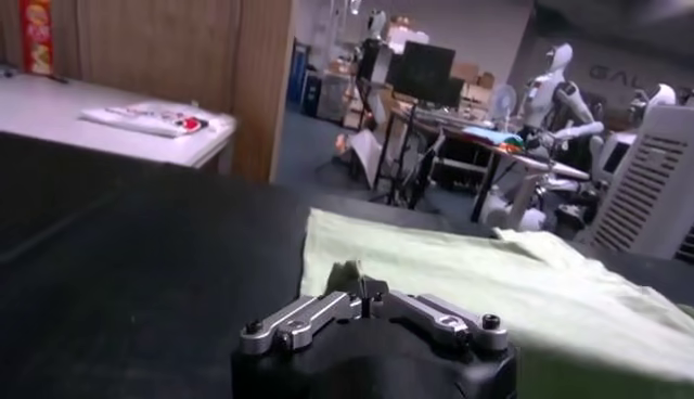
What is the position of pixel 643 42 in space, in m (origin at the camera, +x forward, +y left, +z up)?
(6.427, -5.380, 2.866)

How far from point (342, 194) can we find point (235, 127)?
6.562ft

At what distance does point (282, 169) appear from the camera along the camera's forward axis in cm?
331.8

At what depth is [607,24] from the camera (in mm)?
6451

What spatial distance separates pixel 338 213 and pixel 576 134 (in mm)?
2545

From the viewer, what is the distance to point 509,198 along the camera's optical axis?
3.010 meters

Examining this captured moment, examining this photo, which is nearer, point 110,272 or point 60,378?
point 60,378

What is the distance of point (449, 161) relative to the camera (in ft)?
13.416

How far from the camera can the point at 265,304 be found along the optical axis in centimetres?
33.4

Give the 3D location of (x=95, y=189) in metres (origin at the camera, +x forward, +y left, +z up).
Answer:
(0.467, 0.333, 0.015)

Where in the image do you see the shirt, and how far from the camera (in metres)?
[521, 287], 0.445 metres

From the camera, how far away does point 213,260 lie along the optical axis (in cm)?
38.0

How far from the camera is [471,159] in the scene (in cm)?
415.5

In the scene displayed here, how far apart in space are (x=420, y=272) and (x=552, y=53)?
112.56 inches

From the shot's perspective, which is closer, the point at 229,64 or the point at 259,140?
the point at 259,140

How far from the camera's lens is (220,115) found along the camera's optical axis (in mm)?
1027

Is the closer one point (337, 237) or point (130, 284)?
point (130, 284)

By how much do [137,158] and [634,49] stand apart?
8.583m
